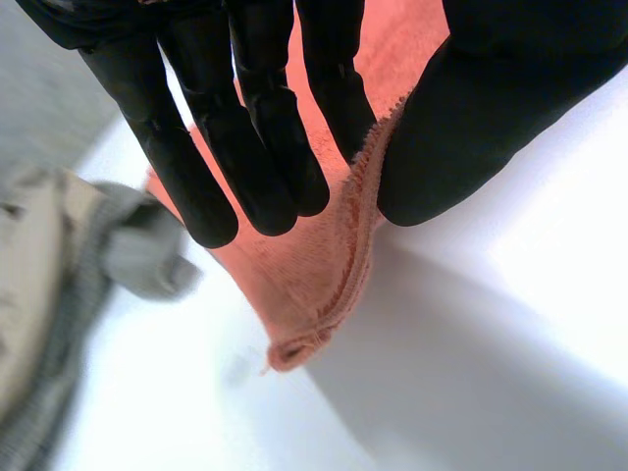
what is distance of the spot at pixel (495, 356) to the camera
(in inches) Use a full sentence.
The spot at pixel (495, 356) has a depth from the camera of 6.2 inches.

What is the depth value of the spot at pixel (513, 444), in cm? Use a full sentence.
The spot at pixel (513, 444) lies at roughly 14.1 centimeters from the camera.

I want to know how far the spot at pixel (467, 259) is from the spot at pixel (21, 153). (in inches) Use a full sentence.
distance from the spot at pixel (467, 259) to the spot at pixel (21, 153) is roughly 26.2 inches

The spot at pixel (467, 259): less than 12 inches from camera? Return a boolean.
true

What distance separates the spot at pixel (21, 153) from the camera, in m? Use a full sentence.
The distance between the lens and the spot at pixel (21, 153) is 0.578 meters.

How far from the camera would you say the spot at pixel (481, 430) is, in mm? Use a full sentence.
The spot at pixel (481, 430) is at a depth of 149 millimeters.

